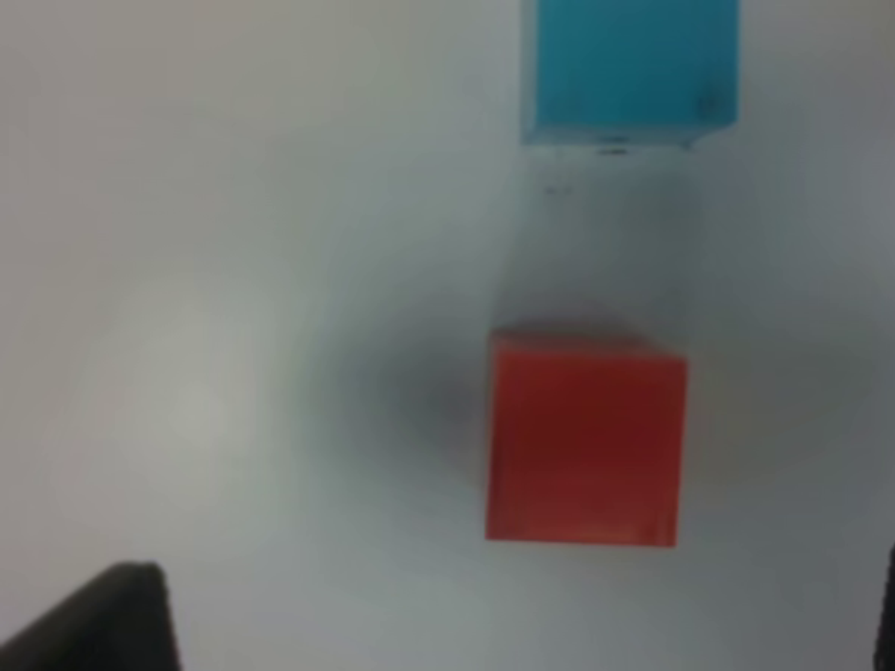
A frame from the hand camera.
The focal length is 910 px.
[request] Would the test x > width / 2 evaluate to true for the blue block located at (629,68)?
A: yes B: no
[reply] A
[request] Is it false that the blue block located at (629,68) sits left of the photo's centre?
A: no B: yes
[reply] B
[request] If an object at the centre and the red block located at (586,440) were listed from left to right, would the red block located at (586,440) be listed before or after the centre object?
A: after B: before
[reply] A
